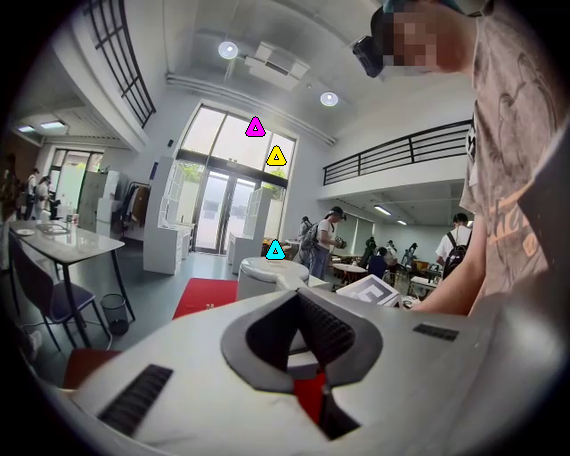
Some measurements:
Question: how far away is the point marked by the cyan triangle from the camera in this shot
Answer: 3.28 metres

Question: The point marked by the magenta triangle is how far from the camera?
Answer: 3.49 metres

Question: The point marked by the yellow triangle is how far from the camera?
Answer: 3.85 metres

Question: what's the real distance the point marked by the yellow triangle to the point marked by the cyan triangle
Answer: 2.83 metres

